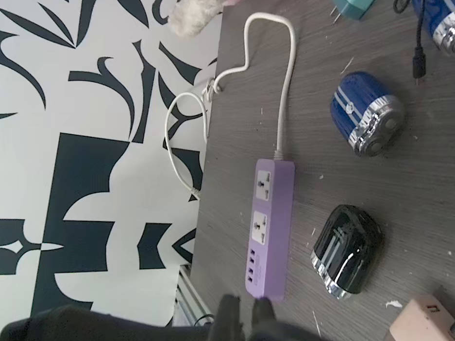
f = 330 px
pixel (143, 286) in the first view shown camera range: 31.3 in
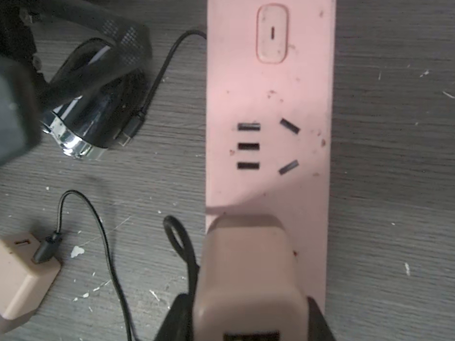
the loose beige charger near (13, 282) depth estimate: 9.3 in
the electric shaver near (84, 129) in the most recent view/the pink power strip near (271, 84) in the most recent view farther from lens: The electric shaver
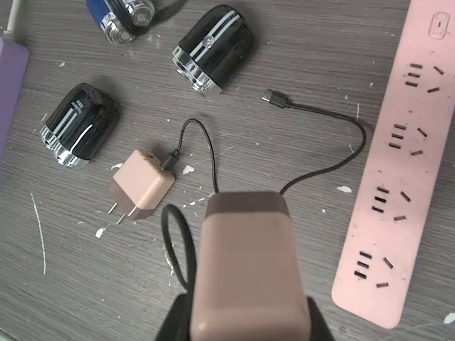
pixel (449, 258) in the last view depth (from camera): 8.7 in
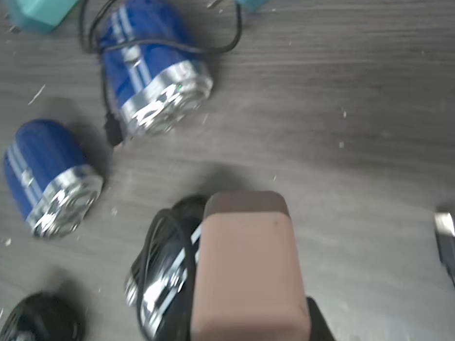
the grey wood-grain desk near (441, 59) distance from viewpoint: 5.2 in
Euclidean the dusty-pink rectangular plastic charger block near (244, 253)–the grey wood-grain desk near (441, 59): 4.7 in
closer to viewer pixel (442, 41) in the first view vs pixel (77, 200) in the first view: Pixel (442, 41) in the first view
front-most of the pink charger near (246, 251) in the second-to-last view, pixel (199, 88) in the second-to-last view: The pink charger near (246, 251) in the second-to-last view
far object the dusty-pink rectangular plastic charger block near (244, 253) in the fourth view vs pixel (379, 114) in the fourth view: Pixel (379, 114) in the fourth view
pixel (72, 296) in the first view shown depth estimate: 29.3 in
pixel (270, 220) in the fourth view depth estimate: 4.0 in
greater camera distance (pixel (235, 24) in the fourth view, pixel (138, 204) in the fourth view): Pixel (138, 204) in the fourth view
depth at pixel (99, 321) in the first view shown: 6.2 in
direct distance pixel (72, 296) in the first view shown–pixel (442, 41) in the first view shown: 30.7 in
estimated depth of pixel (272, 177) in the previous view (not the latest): 10.8 in
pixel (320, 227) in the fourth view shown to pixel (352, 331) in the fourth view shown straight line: 1.9 in
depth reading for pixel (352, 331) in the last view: 6.5 in
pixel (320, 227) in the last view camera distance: 6.6 in
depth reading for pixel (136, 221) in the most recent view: 9.0 in
